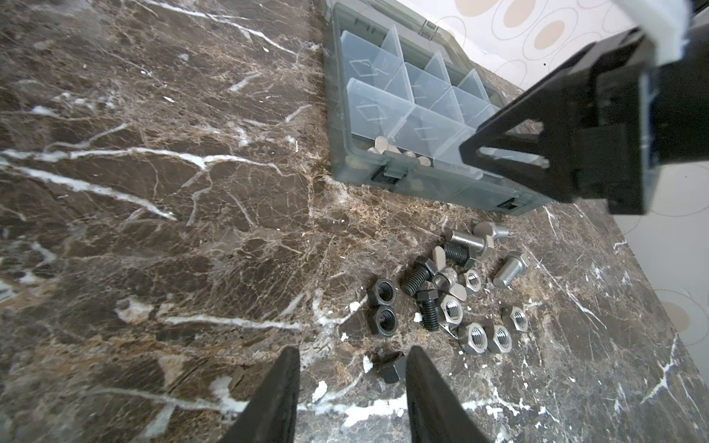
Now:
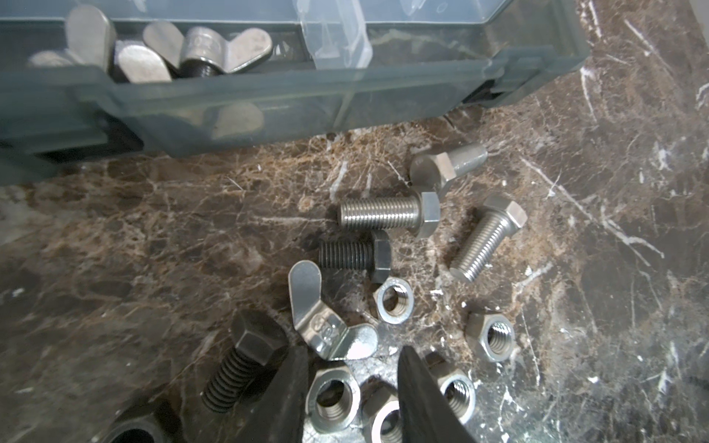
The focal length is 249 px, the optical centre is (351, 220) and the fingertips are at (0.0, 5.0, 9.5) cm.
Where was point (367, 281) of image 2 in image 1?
[457, 271]
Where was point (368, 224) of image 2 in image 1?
[462, 242]
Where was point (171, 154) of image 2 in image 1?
[391, 191]
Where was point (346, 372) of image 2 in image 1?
[457, 300]
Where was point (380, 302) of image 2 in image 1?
[467, 278]
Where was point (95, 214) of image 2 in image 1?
[365, 203]
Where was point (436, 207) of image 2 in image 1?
[492, 243]
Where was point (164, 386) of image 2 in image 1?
[384, 278]
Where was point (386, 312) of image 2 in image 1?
[469, 284]
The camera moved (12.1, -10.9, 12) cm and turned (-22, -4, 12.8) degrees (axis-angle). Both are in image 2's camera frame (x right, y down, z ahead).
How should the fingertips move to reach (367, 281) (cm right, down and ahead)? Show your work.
In image 1: (457, 271)
Lens distortion: small
Without the rotation = (457, 271) rotated by (22, 4, -12.8) degrees = (478, 147)
Shift in y = 147 − 281 = -134 px
Pixels from centre = 147 − 220 = -73 px
Depth = (focal length × move down − pixels from centre × move ahead) ÷ shift = (249 × (-10.9) − (-73) × 12) ÷ (-134) = (-2714.1 − (-876)) ÷ (-134) = -1838.1 ÷ (-134) = 13.7 cm
Right of the camera ≈ 0.9 cm
Down from the camera ≈ 3.2 cm
Offset = (right, down, depth) − fingertips = (0.9, 3.2, 13.7) − (0.0, 5.0, 9.5) = (0.9, -1.8, 4.2) cm
Between the fingers? no
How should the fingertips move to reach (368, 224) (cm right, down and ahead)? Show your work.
In image 1: (462, 242)
Lens distortion: small
Without the rotation = (462, 242) rotated by (22, 4, -12.8) degrees = (482, 113)
Shift in x = 482 − 368 = 114 px
Pixels from centre = 482 − 351 = 131 px
Depth = (focal length × move right − pixels from centre × move ahead) ÷ shift = (249 × 12.1 − 131 × 12) ÷ 114 = (3012.9 − 1572) ÷ 114 = 1440.9 ÷ 114 = 12.6 cm
Right of the camera = (x − centre x) × depth ÷ focal length = (368 − 351) × 12.6 ÷ 249 = 0.9 cm
Down from the camera = (y − centre y) × depth ÷ focal length = (224 − 220) × 12.6 ÷ 249 = 0.2 cm
Offset = (right, down, depth) − fingertips = (0.9, 0.2, 12.6) − (0.0, 5.0, 9.5) = (0.9, -4.8, 3.1) cm
Between the fingers? no
